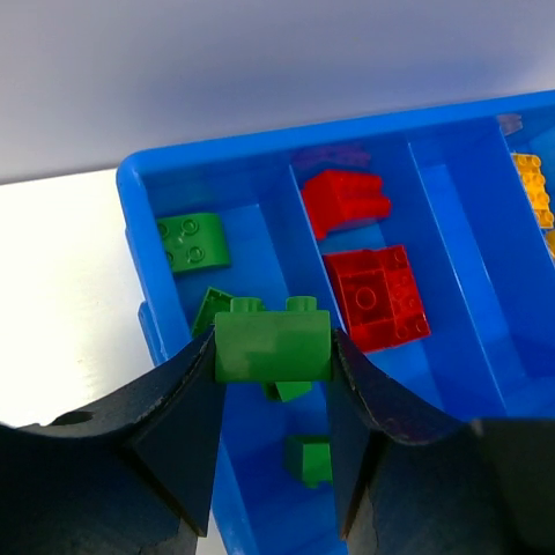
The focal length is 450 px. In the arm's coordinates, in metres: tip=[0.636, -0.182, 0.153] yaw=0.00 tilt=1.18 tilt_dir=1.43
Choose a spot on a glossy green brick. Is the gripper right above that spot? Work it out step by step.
Glossy green brick: at (308, 459)
Where the gripper would land: (276, 334)
Gap right in the image ~ 0.050 m
Gap up in the image ~ -0.050 m
Image right, in the arm's axes = (cos(yaw), sin(yaw)) = (cos(0.00), sin(0.00)) = (1.000, 0.000)
Image up, in the arm's axes = (-sin(yaw), cos(yaw)) = (0.000, 1.000)
Move = gap right * image right + gap up * image up = 0.050 * (1.000, 0.000) + (-0.050) * (0.000, 1.000) = (0.050, -0.050) m
Target = tip + move = (0.636, -0.182) + (0.050, -0.050) = (0.686, -0.232) m
Distance to move = sqrt(0.050**2 + (-0.050)**2) = 0.071 m
Lined up (within 0.02 m)? 0.071 >= 0.02, so no
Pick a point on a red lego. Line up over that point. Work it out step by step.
Red lego: at (340, 197)
Where the gripper would land: (276, 334)
Gap right in the image ~ 0.061 m
Gap up in the image ~ 0.096 m
Image right, in the arm's axes = (cos(yaw), sin(yaw)) = (cos(0.00), sin(0.00)) = (1.000, 0.000)
Image up, in the arm's axes = (-sin(yaw), cos(yaw)) = (0.000, 1.000)
Move = gap right * image right + gap up * image up = 0.061 * (1.000, 0.000) + 0.096 * (0.000, 1.000) = (0.061, 0.096) m
Target = tip + move = (0.636, -0.182) + (0.061, 0.096) = (0.697, -0.086) m
Distance to move = sqrt(0.061**2 + 0.096**2) = 0.114 m
Lined up before moving (within 0.02 m)? 0.114 >= 0.02, so no
